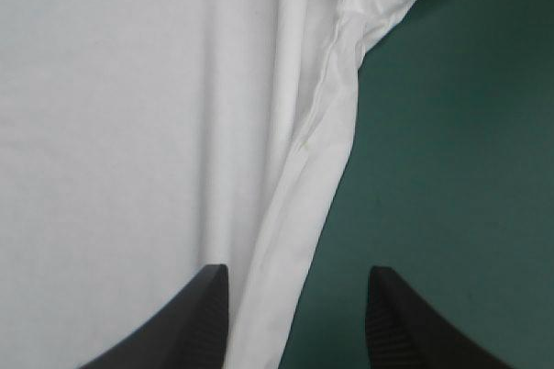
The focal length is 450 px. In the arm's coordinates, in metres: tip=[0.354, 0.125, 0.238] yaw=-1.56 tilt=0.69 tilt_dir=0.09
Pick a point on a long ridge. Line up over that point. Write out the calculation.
Long ridge: at (307, 153)
Spot straight below the gripper: (308, 317)
Gap right in the picture ≈ -0.002 m
Gap up in the picture ≈ 0.104 m
Picture right, in the arm's axes = (cos(yaw), sin(yaw)) = (cos(-1.56), sin(-1.56)) = (0.011, -1.000)
Picture up, in the arm's axes = (-sin(yaw), cos(yaw)) = (1.000, 0.011)
Move = gap right · picture right + gap up · picture up = -0.002 · (0.011, -1.000) + 0.104 · (1.000, 0.011) = (0.104, 0.003) m
Goal = tip + move = (0.354, 0.125) + (0.104, 0.003) = (0.458, 0.128) m
Distance to move = √(0.104² + 0.003²) = 0.104 m
Lined up already (within 0.02 m)? 0.104 ≥ 0.02, so no
